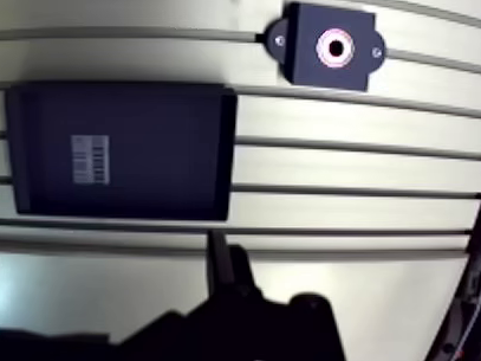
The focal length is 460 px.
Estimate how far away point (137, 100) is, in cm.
41.1
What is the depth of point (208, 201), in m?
0.454
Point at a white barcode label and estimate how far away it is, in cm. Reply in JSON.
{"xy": [88, 144], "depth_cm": 42.9}
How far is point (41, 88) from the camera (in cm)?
38.6
